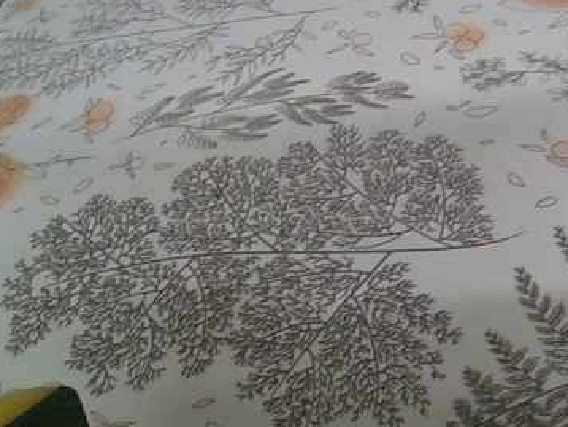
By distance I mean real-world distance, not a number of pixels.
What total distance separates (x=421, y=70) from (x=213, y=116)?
0.08 meters

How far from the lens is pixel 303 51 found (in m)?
0.25

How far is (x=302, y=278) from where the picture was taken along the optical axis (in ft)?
0.61

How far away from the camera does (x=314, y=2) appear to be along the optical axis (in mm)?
265

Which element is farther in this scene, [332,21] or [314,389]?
[332,21]

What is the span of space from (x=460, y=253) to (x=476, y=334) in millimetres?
26

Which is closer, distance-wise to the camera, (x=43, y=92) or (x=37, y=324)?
(x=37, y=324)

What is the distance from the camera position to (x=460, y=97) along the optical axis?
0.693ft

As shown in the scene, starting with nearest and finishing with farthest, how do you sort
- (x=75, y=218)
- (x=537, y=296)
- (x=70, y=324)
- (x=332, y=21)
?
(x=537, y=296)
(x=70, y=324)
(x=75, y=218)
(x=332, y=21)

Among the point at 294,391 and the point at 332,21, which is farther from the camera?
the point at 332,21

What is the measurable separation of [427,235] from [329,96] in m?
0.07

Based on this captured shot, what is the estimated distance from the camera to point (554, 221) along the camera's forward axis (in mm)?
173

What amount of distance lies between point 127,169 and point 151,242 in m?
0.04

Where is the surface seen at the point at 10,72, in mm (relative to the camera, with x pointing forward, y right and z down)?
(289, -119, -63)

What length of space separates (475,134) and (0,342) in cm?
16.2

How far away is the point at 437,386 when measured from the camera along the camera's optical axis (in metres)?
0.16

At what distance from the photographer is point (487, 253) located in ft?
0.57

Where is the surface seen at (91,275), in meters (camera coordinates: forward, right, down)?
(0.208, -0.060, 0.019)

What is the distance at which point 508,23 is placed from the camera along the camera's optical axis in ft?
0.75

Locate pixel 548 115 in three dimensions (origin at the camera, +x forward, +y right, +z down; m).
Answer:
(0.197, 0.089, -0.033)

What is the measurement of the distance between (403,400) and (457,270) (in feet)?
0.13

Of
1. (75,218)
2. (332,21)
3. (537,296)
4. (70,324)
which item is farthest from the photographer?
(332,21)

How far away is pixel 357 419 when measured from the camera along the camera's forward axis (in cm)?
15.7
